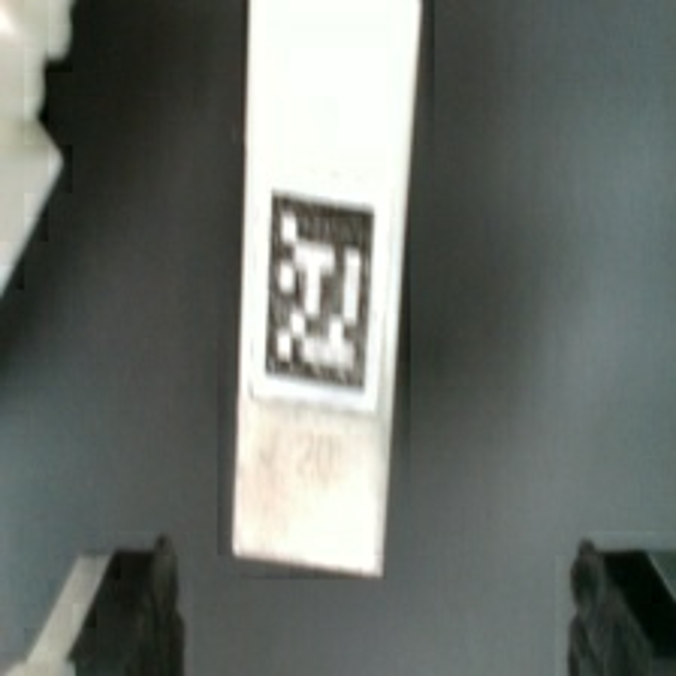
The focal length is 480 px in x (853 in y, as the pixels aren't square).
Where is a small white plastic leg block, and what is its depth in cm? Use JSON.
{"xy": [333, 95], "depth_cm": 8.8}
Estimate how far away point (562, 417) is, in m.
0.131
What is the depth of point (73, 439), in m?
0.124
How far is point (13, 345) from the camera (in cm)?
12.1
